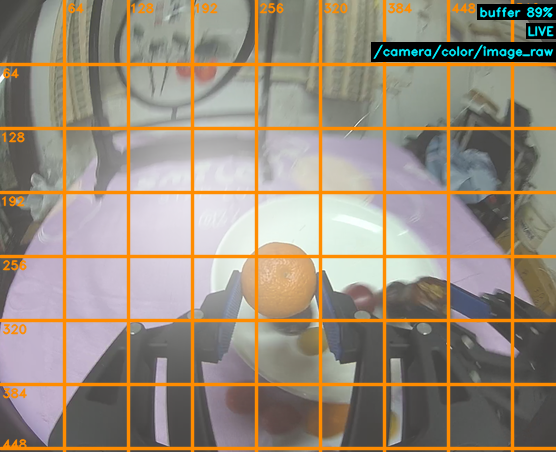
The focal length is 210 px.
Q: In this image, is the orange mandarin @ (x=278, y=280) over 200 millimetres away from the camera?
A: no
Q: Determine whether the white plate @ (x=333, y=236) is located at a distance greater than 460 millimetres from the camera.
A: no
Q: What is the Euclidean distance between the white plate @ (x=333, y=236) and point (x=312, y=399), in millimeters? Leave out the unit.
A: 198
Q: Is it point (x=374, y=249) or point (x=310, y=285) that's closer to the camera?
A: point (x=310, y=285)
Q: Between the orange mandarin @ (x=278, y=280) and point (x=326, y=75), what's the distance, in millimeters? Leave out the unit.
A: 826
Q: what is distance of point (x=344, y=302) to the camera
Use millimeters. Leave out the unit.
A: 89
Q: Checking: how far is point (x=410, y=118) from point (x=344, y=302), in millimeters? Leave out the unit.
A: 1376
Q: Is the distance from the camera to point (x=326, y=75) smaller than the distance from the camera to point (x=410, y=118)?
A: yes
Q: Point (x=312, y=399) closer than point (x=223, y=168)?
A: yes
